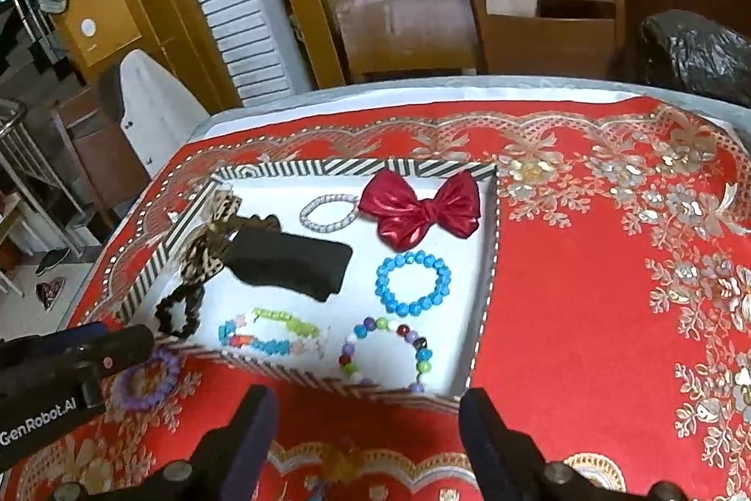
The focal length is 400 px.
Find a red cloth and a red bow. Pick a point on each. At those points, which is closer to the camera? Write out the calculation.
Red cloth: at (662, 336), depth ≈ 24.0 cm
Red bow: at (404, 219), depth ≈ 34.4 cm
Comparison: 24.0 < 34.4
Answer: red cloth
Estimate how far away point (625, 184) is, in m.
0.340
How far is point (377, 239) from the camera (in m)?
0.360
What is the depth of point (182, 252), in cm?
35.8
